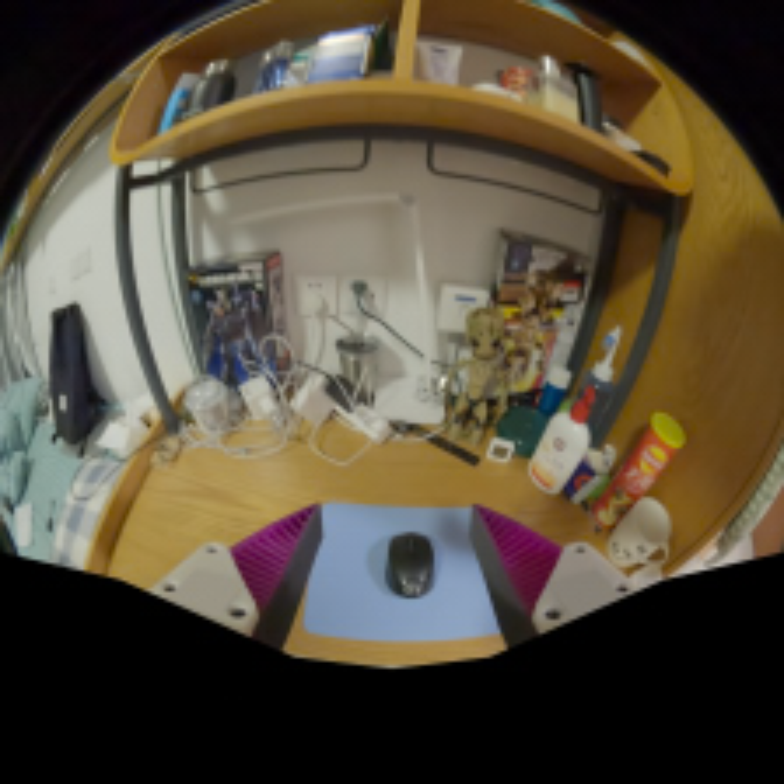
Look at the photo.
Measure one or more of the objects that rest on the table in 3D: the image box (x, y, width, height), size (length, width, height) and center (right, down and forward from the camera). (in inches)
white power strip: [336, 406, 56, 38], [4.0, 1.6, 1.6], [-1.9, 2.4, 22.2] in

